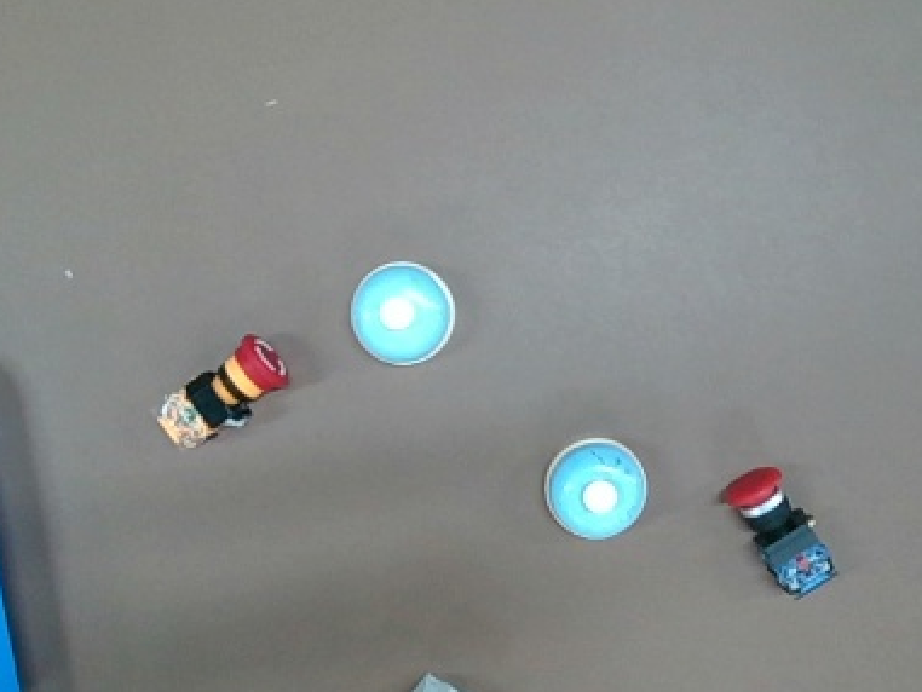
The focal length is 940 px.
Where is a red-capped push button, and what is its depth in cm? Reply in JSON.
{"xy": [753, 492], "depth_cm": 57.3}
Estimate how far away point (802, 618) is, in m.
0.610
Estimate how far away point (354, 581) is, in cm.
60.5
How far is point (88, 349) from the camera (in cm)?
58.9
